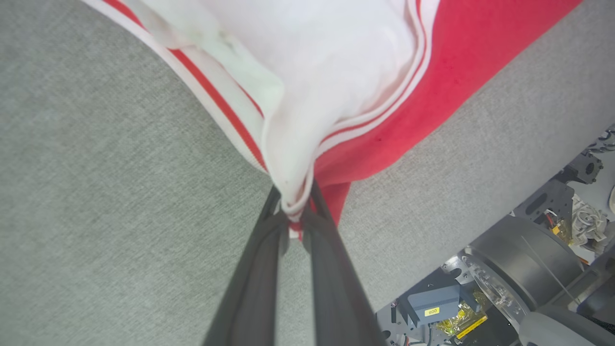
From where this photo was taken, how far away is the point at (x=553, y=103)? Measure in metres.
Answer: 0.15 metres.
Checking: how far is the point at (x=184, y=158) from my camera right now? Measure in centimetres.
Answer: 12 centimetres.
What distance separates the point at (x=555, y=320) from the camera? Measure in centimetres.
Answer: 23 centimetres.
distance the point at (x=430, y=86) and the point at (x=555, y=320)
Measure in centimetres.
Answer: 30 centimetres.
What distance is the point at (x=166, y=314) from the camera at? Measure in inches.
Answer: 6 inches.
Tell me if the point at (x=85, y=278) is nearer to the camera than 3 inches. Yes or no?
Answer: No.
